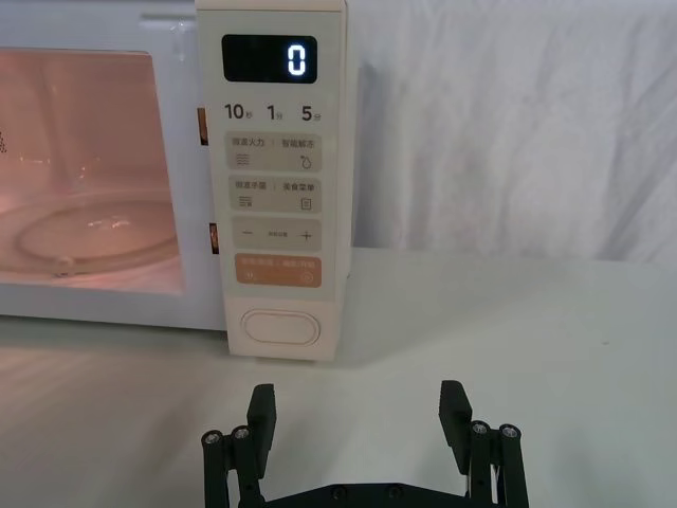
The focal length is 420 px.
Q1. Along the viewing direction, how far away is the display at (x=270, y=59) in millimetres?
A1. 228

Q2. Which of the plain pill-shaped button at (x=280, y=327) or the point at (x=371, y=174) is the shorter distance from the camera?
A2. plain pill-shaped button at (x=280, y=327)

Q3. How far into the scene is the point at (x=609, y=292), counting from the camera in millimetres?
A3. 451

Q4. how far is it the point at (x=577, y=316) to the display at (x=270, y=59)
Report lengths in millimetres.
A4. 366

Q5. How far does the point at (x=231, y=105) lie from the point of view of this shot in millimetres?
A5. 240

Q6. I need to know which is nearer the camera, the point at (x=329, y=159) or the point at (x=609, y=346).
A6. point at (x=329, y=159)

